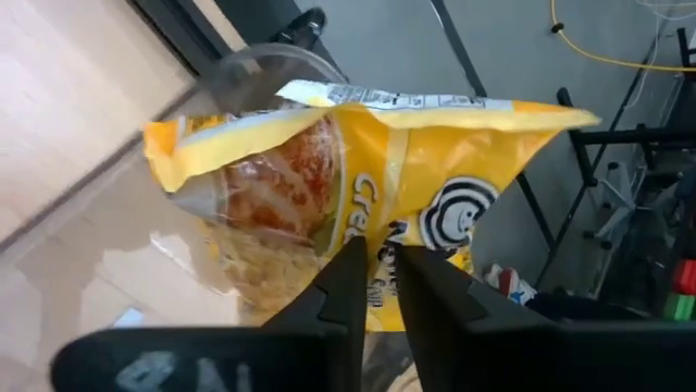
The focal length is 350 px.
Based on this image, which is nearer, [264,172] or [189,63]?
[264,172]

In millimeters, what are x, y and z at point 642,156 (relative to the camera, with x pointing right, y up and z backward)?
(2582, 335, -3053)

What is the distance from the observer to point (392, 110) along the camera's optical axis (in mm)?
83

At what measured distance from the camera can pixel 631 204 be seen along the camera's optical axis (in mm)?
2641

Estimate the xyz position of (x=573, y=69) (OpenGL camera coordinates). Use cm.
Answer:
(145.2, 80.2, -223.7)

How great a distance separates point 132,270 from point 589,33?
2965mm

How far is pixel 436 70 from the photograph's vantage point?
1495 mm

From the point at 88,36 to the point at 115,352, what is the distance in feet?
0.598

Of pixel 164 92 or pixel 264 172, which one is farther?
pixel 164 92

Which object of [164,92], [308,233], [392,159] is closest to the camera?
[392,159]

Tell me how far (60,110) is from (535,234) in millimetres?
2343

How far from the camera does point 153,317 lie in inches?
7.26

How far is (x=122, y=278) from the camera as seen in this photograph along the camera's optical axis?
6.89 inches

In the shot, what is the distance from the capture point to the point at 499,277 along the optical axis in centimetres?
177.3

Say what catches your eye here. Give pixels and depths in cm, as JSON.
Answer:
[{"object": "yellow Creamy Chicken packet", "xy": [370, 186], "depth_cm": 9.3}]

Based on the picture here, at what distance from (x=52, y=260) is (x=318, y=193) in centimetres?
14.1

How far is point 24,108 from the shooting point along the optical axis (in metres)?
0.151

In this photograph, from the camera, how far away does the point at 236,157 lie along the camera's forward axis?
0.335ft
